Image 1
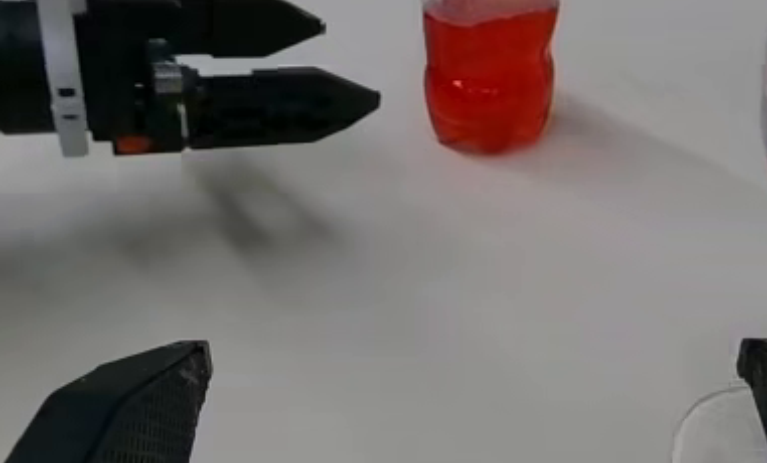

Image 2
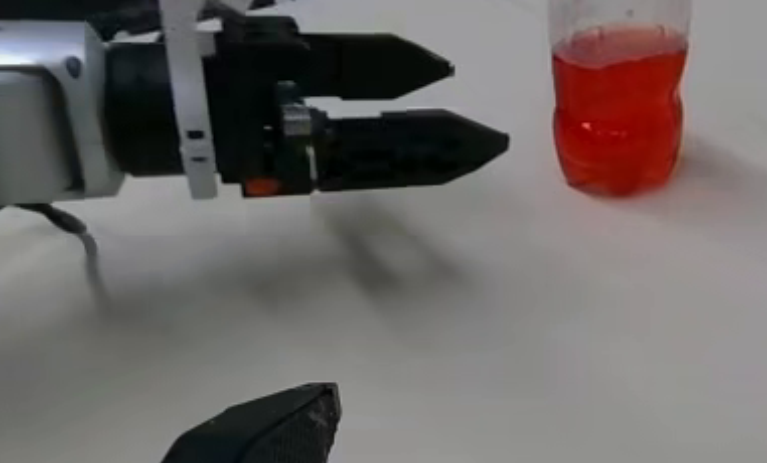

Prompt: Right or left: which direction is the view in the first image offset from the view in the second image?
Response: right

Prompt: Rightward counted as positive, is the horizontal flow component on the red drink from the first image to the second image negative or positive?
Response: positive

